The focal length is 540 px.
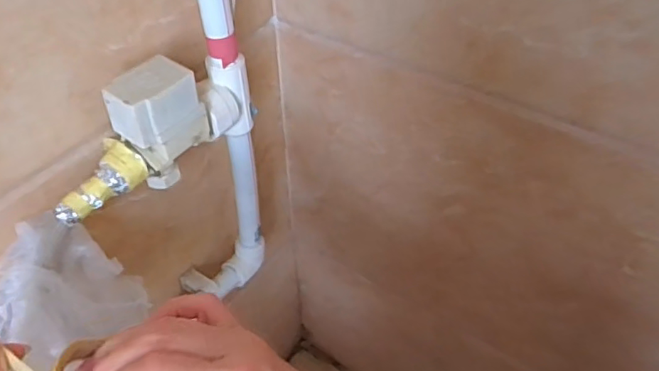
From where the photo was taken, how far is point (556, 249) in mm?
444

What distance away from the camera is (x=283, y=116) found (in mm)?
548

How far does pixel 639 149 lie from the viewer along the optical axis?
350 millimetres

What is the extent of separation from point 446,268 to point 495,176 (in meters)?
0.144

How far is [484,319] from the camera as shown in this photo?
22.25 inches

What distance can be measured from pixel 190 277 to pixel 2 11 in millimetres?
296

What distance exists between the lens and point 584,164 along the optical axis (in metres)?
0.378

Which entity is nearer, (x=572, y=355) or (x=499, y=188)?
(x=499, y=188)

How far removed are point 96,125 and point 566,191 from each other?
1.098ft

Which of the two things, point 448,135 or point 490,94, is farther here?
point 448,135

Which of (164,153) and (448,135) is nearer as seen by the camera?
(164,153)

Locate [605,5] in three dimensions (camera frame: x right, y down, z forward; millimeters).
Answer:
(158, -103, 311)

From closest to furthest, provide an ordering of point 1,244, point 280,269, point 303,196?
point 1,244 → point 303,196 → point 280,269

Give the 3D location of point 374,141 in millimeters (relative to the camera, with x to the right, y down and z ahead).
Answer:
(41, -40, 493)

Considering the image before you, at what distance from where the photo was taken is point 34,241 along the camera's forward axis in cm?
34.0

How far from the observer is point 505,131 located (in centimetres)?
40.1

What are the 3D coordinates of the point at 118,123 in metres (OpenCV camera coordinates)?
(-0.132, -0.039, 0.337)

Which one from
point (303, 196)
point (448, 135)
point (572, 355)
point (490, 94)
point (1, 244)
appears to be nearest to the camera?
point (1, 244)

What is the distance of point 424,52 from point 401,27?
25mm

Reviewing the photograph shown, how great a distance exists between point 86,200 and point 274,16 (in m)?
0.232

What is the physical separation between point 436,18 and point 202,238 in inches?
11.89

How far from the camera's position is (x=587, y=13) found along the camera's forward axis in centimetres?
31.8

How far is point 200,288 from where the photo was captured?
0.511m
